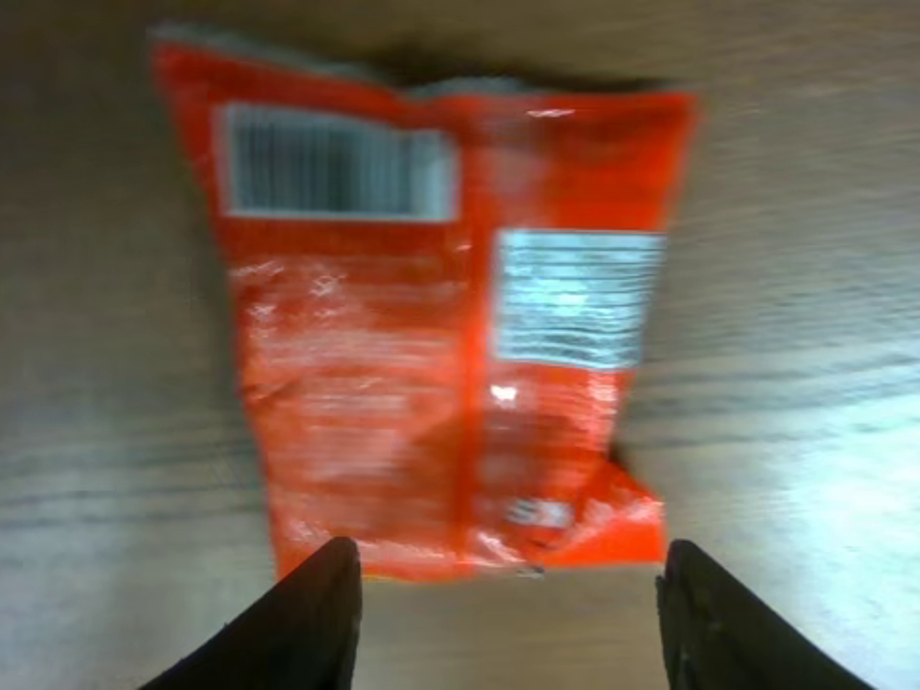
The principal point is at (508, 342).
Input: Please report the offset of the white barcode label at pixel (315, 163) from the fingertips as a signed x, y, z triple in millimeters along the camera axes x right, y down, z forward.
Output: [-42, -74, 43]
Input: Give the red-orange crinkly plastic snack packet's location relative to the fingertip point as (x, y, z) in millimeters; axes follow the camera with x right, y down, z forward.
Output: [-15, -64, 44]
